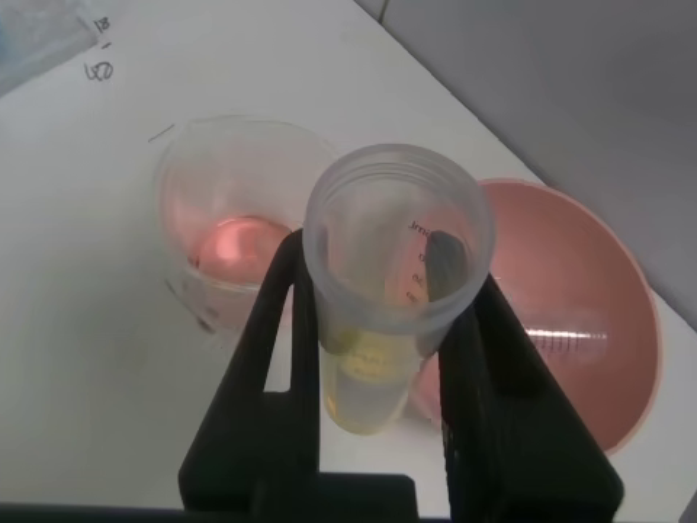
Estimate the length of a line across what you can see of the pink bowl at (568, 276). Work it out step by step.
Physical size ≈ 13.5 cm
Opposite edges: (511, 180), (648, 409)
Apparent size = √((648 - 511)² + (409 - 180)²) = 267 px
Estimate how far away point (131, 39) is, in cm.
32.7
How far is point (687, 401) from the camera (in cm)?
32.2
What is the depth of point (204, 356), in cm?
27.3
